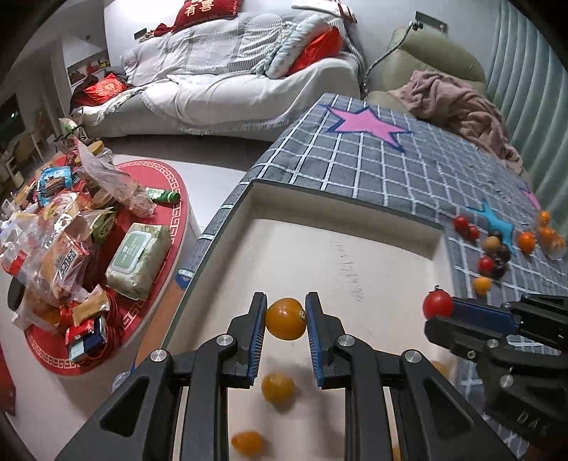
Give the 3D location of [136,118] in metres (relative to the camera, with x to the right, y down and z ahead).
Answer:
(-1.095, -0.906, 1.131)

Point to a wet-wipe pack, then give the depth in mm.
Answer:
[138,261], 341 mm

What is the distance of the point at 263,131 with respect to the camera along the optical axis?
995 millimetres

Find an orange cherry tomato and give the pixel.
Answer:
(286,319)

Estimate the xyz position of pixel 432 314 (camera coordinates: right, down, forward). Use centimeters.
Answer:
(9.0, 4.4, 10.8)

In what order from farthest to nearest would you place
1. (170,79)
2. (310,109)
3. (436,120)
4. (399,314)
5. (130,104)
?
(170,79), (130,104), (436,120), (310,109), (399,314)

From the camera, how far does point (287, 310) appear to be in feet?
0.355

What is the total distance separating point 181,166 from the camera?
3.923 ft

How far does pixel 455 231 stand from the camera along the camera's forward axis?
227mm

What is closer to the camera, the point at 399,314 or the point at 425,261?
the point at 399,314

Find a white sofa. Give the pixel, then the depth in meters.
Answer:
[231, 89], 0.882 meters

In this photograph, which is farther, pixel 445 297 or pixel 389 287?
pixel 389 287

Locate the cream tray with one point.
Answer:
[341, 213]

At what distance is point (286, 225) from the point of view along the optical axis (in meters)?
0.218

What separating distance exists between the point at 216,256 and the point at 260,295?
0.241 ft

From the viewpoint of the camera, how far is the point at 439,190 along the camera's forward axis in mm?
275

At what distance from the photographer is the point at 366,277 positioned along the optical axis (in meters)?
0.185

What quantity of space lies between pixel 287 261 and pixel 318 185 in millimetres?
118

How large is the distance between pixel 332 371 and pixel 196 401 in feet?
0.154

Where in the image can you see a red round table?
[156, 220]

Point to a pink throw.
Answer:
[462,106]

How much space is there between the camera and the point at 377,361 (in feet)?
0.224

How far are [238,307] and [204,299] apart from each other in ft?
0.094
